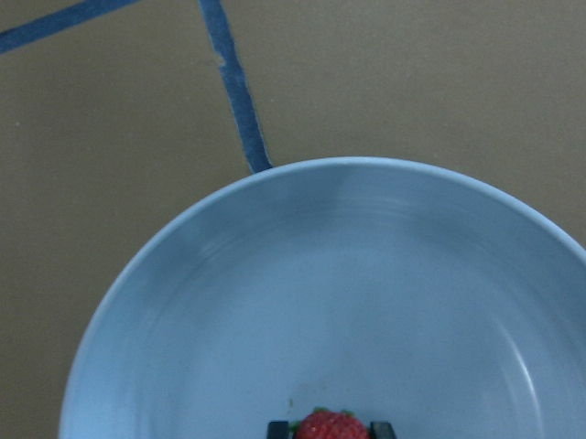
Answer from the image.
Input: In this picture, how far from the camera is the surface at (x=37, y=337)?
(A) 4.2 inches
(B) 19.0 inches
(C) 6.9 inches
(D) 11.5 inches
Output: (C) 6.9 inches
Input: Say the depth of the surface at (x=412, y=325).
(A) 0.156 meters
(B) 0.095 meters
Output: (A) 0.156 meters
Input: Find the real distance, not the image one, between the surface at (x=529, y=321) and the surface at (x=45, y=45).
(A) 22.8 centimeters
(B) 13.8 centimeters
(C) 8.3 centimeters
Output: (A) 22.8 centimeters
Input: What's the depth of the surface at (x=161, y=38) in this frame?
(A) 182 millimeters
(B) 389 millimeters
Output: (A) 182 millimeters
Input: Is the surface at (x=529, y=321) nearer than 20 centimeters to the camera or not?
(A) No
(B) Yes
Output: (B) Yes
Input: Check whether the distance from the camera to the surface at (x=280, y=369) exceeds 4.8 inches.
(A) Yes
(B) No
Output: (A) Yes
